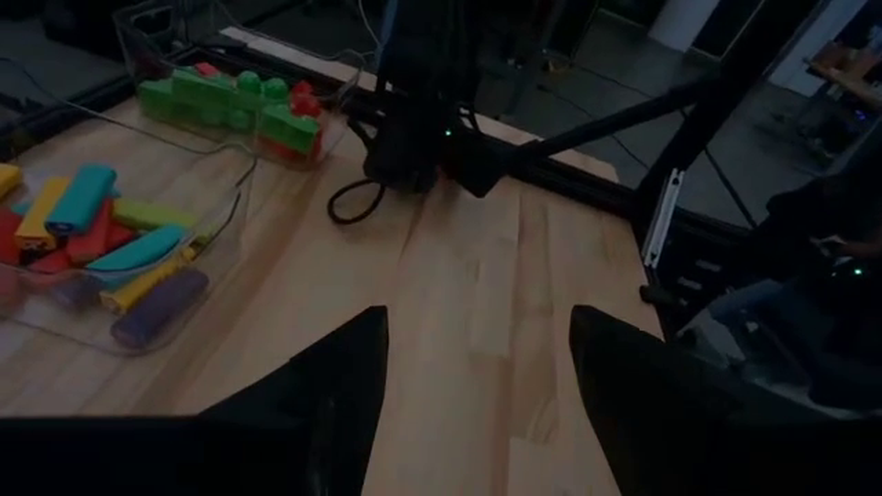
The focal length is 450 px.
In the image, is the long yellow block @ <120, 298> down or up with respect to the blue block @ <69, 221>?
down
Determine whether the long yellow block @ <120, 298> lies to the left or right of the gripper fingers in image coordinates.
left
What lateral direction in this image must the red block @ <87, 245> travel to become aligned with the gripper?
right
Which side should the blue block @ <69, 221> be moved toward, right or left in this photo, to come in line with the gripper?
right
